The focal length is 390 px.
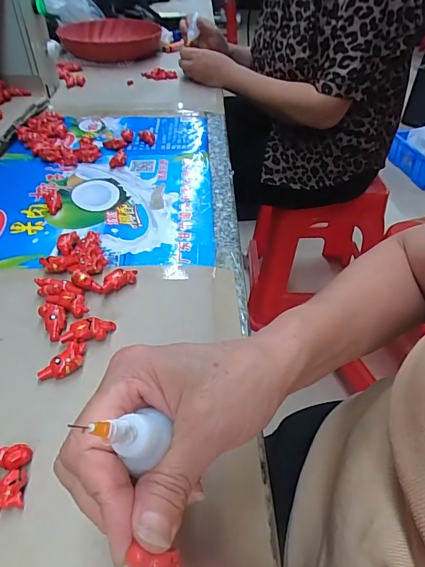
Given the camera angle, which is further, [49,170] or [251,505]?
[49,170]

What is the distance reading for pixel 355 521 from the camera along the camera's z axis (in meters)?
0.242

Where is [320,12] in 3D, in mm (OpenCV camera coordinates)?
(192, -483, 698)

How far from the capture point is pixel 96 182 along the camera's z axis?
506 millimetres

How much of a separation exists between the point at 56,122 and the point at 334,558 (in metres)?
0.652

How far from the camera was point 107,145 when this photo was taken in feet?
1.919

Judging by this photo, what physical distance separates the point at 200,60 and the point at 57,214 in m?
0.519

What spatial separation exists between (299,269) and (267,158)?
0.744 meters

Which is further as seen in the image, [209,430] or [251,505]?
[251,505]

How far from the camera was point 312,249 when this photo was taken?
5.038 feet

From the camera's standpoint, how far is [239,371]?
0.185 meters

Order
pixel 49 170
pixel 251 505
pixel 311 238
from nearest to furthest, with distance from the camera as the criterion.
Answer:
pixel 251 505 < pixel 49 170 < pixel 311 238

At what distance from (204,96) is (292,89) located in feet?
0.615

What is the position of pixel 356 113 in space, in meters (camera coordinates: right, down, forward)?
(0.297, -0.349, 0.807)

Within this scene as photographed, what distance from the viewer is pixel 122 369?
173 millimetres

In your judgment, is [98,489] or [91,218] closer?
[98,489]

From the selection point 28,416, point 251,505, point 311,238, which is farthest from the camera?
point 311,238

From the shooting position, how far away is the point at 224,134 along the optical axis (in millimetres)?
638

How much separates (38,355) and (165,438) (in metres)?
0.179

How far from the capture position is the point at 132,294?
14.12 inches

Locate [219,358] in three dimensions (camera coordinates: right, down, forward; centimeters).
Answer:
(0.3, 3.6, 18.6)

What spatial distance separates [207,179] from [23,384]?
340mm

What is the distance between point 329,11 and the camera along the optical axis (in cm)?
68.5
